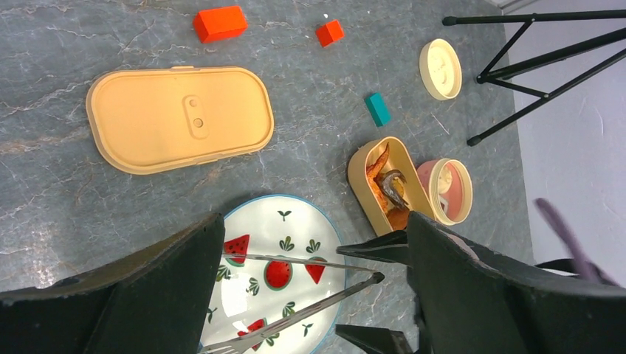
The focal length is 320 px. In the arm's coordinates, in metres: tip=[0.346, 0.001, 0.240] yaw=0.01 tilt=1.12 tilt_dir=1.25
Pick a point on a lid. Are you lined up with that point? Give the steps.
Lid: at (181, 116)
Where the gripper would land if lowered straight down: (193, 219)
Offset right in the image ≈ -0.021 m
Offset up in the image ≈ 0.107 m
Image right, in the arm's axes = (cos(yaw), sin(yaw)) = (cos(0.01), sin(0.01)) = (1.000, 0.010)
Image up, in the arm's axes = (-sin(yaw), cos(yaw)) = (-0.010, 1.000)
Move = offset right × image right + offset up × image up = -0.021 × (1.000, 0.010) + 0.107 × (-0.010, 1.000) = (-0.022, 0.107) m
New position = tip + move = (0.346, 0.001) + (-0.022, 0.107) = (0.324, 0.108) m
Distance to move = √((-0.022)² + 0.107²) = 0.109 m
Lined up (within 0.02 m)? 0.109 ≥ 0.02, so no
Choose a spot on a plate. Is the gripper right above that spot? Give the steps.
Plate: at (277, 226)
Where the gripper would land if lowered straight down: (193, 219)
Offset right in the image ≈ 0.097 m
Offset up in the image ≈ -0.008 m
Image right, in the arm's axes = (cos(yaw), sin(yaw)) = (cos(0.01), sin(0.01)) = (1.000, 0.010)
Image up, in the arm's axes = (-sin(yaw), cos(yaw)) = (-0.010, 1.000)
Move = offset right × image right + offset up × image up = 0.097 × (1.000, 0.010) + (-0.008) × (-0.010, 1.000) = (0.097, -0.007) m
New position = tip + move = (0.346, 0.001) + (0.097, -0.007) = (0.443, -0.006) m
Distance to move = √(0.097² + (-0.007)²) = 0.097 m
Lined up (within 0.02 m)? 0.097 ≥ 0.02, so no
